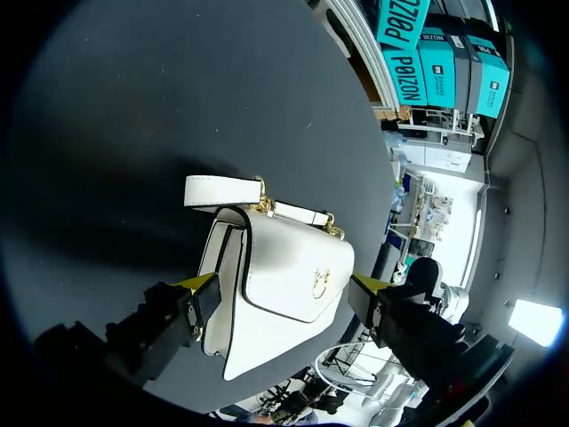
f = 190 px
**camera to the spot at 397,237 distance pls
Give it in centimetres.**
370.2 cm

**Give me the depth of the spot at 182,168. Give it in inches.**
4.6 in

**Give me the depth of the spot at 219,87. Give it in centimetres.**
12.0 cm

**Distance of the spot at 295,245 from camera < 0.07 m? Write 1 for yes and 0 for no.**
0

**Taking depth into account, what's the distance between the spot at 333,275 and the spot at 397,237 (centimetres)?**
434.3 cm

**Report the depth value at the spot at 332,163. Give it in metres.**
0.263 m

